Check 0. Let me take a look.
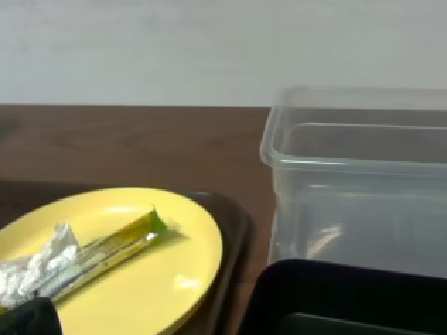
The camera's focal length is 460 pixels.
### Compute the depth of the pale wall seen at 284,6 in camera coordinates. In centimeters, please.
It's roughly 55.6 centimetres from the lens.

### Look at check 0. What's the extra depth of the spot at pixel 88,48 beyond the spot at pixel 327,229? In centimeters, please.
32.2 centimetres more distance.

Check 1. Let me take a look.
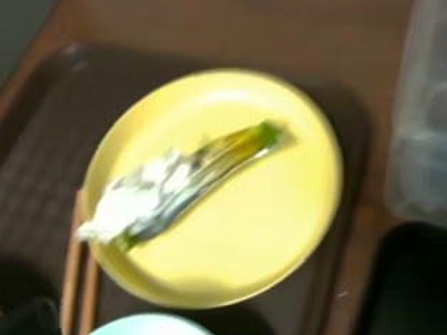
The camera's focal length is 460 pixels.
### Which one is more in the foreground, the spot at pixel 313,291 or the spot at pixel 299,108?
I'd say the spot at pixel 313,291.

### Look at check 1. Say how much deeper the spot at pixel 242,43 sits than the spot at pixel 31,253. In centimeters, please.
5.5 centimetres.

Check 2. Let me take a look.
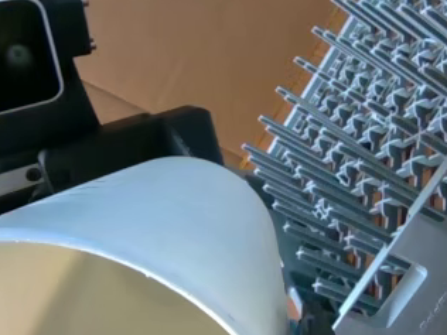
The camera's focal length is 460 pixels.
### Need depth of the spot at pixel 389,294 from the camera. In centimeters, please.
Approximately 35.2 centimetres.

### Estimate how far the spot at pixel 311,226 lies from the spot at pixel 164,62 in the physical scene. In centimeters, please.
Looks like 46.0 centimetres.

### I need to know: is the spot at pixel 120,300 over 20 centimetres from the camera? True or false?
False.

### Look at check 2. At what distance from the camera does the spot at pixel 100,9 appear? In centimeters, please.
Around 82.2 centimetres.

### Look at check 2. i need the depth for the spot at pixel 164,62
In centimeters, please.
Looks like 86.5 centimetres.

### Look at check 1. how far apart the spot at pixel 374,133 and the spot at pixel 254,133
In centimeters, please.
About 9.3 centimetres, straight-line.

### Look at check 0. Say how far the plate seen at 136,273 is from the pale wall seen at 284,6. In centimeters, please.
The distance is about 37.0 centimetres.

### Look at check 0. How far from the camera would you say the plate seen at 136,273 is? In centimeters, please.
About 35.2 centimetres from the camera.

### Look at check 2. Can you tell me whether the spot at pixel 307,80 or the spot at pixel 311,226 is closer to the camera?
That would be the spot at pixel 311,226.

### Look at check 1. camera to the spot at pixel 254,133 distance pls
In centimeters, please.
About 33.2 centimetres from the camera.

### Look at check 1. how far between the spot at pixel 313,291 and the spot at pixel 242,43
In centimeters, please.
I'd say 23.0 centimetres.

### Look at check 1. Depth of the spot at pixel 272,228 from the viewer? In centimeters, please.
31.9 centimetres, roughly.

